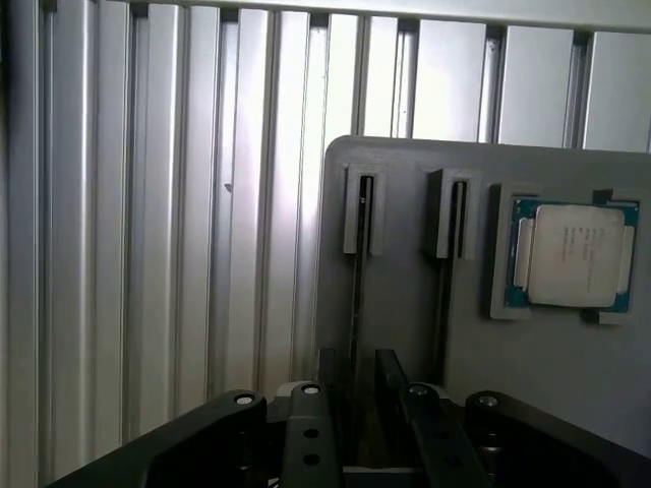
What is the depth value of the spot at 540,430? 8.7 cm
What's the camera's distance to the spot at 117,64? 17.9 cm
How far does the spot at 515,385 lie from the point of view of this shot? 18.2 cm
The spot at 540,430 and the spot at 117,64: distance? 20.8 cm
